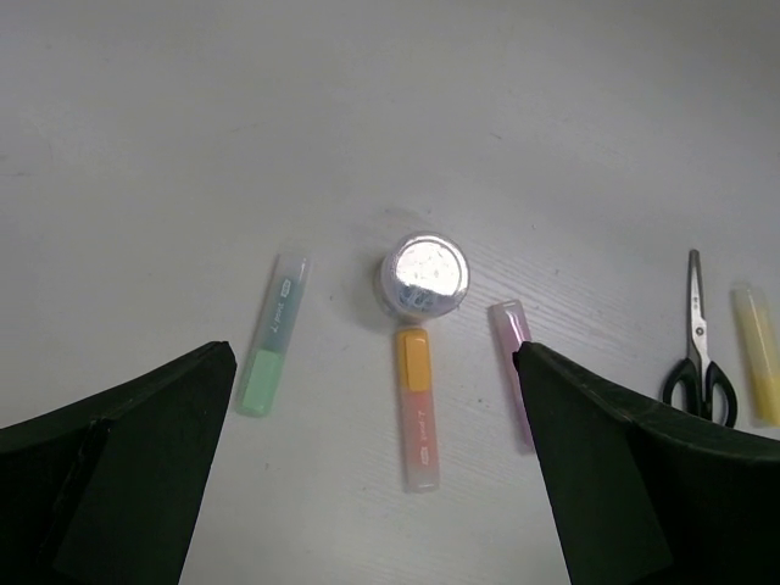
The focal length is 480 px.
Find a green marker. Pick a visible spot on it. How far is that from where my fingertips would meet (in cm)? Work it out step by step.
Where the fingertips would meet: at (374, 351), depth ~ 14.9 cm
Green marker: at (261, 374), depth ~ 32.8 cm
Ahead = object depth - fingertip depth = 32.8 - 14.9 = 17.9 cm
Right of the fingertips ~ -8.5 cm
Down from the fingertips ~ 3.6 cm
Straight-line distance = sqrt(ahead**2 + right**2 + down**2) = sqrt(17.9**2 + (-8.5)**2 + 3.6**2) = 20.1 cm
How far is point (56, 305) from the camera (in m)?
0.324
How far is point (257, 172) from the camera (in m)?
0.358
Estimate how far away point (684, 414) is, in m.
0.088
